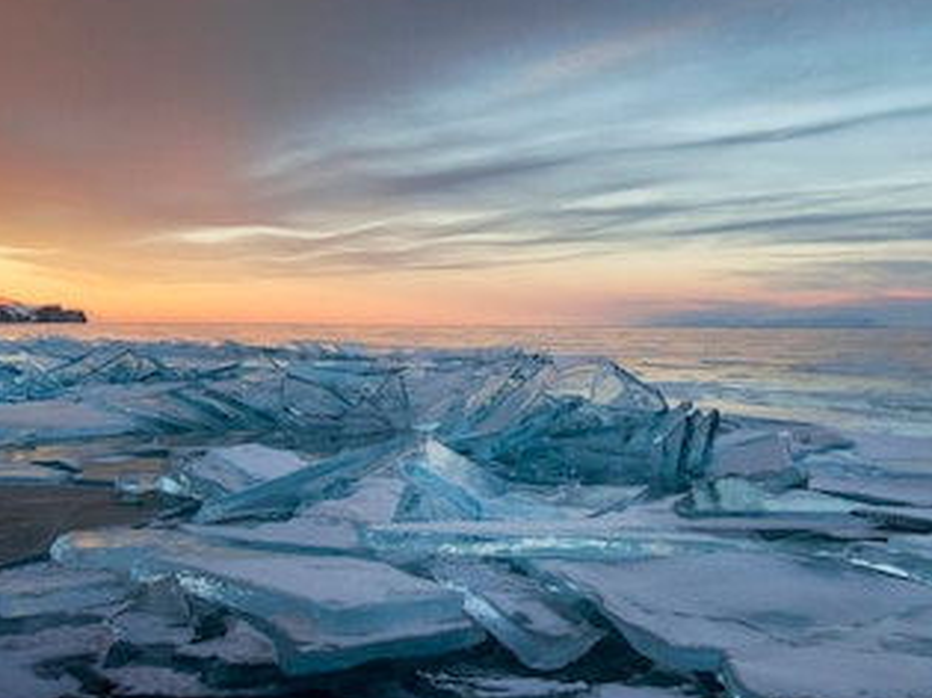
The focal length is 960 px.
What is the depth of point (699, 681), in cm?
196.8
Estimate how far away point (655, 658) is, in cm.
197.1
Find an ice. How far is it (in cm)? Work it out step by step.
Location: (291, 595)
Endpoints: (60, 539), (480, 637)
Apparent size = √((480 − 60)² + (637 − 539)²) = 431 px
Actual size ≈ 95.0 cm
Depth = focal length × actual size / apparent size = 960 × 95.0 / 431 = 211.6 cm
